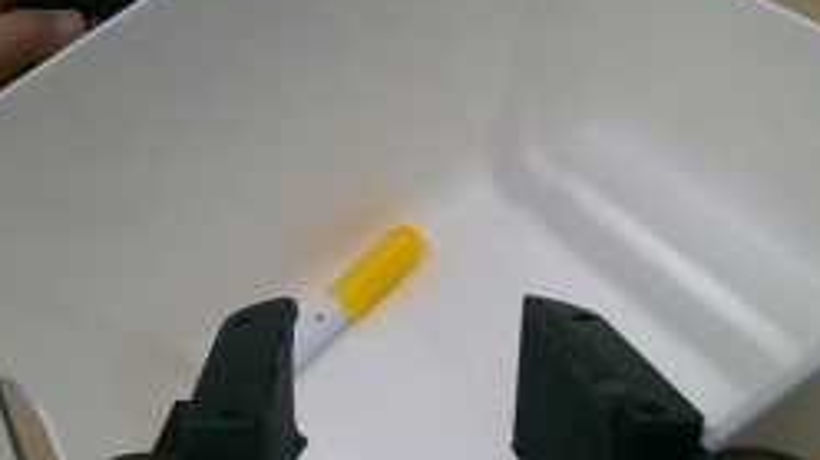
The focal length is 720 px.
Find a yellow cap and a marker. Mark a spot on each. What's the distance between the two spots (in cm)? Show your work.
Yellow cap: pixel (391, 253), depth ≈ 29.5 cm
Marker: pixel (355, 292), depth ≈ 29.2 cm
Offset in the image plane ≈ 2.2 cm
Depth offset = 29.5 - 29.2 = 0.3 cm
Distance = √(offset in the image plane² + depth offset²) = √(2.2² + 0.3²) = 2.2 cm
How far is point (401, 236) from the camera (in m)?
0.298
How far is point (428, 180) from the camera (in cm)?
30.4
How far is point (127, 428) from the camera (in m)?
0.256
